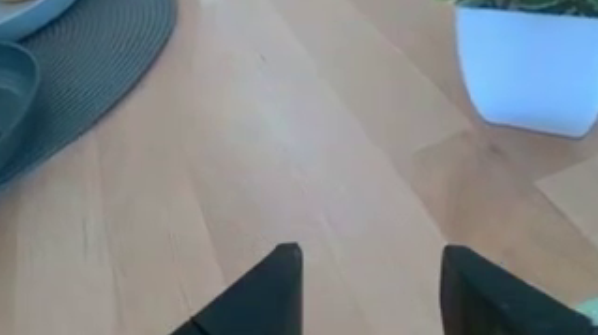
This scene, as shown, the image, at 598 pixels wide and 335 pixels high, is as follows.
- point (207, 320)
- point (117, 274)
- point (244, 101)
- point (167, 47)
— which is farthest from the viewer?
point (167, 47)

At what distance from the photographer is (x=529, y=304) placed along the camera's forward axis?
0.080m

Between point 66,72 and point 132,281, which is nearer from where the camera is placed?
point 132,281

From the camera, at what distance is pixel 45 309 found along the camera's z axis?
0.271m

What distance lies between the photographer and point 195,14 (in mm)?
454

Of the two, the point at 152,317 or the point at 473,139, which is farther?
the point at 473,139

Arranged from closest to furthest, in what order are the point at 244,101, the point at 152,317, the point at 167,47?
the point at 152,317 < the point at 244,101 < the point at 167,47

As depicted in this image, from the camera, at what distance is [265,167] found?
0.308m

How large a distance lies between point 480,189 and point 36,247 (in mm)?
215

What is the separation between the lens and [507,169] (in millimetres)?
268

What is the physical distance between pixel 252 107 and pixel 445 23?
0.421ft

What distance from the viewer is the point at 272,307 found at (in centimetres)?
7.9

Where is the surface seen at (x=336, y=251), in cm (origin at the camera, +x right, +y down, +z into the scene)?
(1.6, 3.6, 25.7)

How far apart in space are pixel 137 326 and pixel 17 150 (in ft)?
0.504

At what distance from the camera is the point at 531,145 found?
277 mm

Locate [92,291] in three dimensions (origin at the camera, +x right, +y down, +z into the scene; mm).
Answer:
(-91, 55, 273)

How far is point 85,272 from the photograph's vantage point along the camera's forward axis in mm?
283

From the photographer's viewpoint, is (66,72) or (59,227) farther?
(66,72)

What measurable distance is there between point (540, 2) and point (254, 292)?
0.189 meters

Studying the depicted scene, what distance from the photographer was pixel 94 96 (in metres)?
0.393

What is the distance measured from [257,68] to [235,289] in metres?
0.304

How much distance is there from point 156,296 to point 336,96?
147mm

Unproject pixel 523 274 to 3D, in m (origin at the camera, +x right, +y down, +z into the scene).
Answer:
(0.085, 0.041, 0.227)
